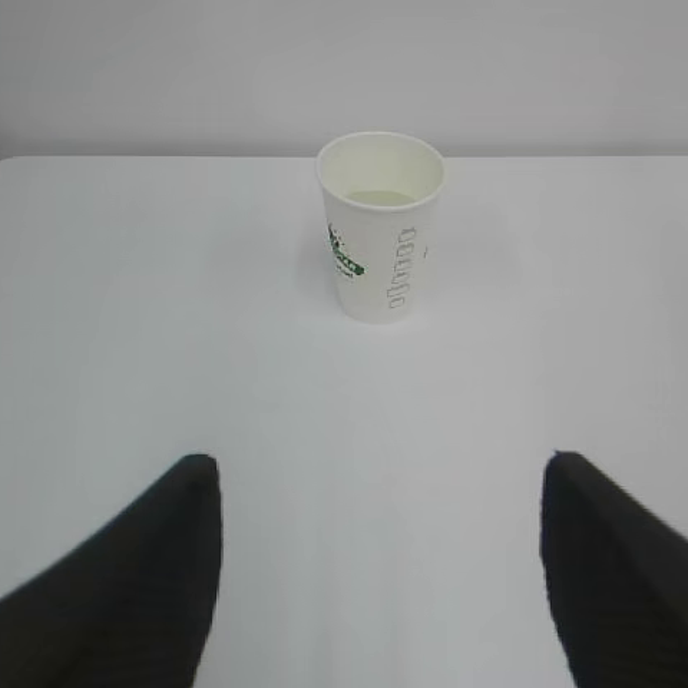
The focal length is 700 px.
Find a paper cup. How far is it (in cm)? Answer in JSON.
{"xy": [381, 228], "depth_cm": 43.6}
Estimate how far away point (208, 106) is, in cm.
65.6
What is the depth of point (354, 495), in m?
0.413
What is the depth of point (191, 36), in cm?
60.5
